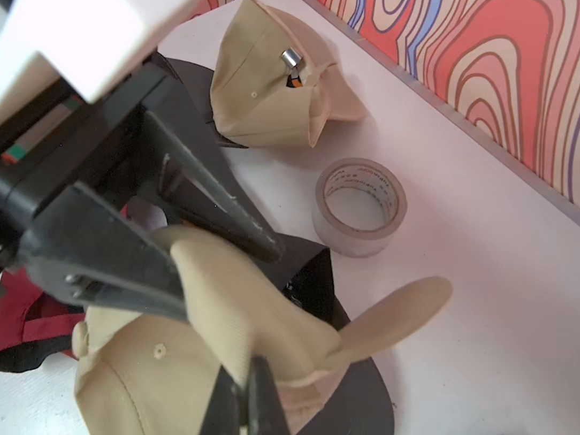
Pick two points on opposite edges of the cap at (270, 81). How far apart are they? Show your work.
Real span ≈ 20.8 cm
Edge pixels: (218, 59), (362, 119)
Span in pixels = √((362 - 218)² + (119 - 59)²) = 156 px
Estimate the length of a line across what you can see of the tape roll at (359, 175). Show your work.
Real span ≈ 10.7 cm
Edge pixels: (340, 253), (374, 162)
Span in pixels = √((374 - 340)² + (253 - 162)²) = 97 px
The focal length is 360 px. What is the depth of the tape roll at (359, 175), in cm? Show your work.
Distance = focal length · real span / span in pixels = 360 · 10.7 / 97 = 39.7 cm
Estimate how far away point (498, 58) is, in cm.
45.4
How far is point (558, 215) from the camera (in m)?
0.42
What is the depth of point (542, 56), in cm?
41.2
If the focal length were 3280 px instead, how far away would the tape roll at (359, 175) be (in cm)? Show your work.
Distance = focal length · real span / span in pixels = 3280 · 10.7 / 97 = 361.8 cm
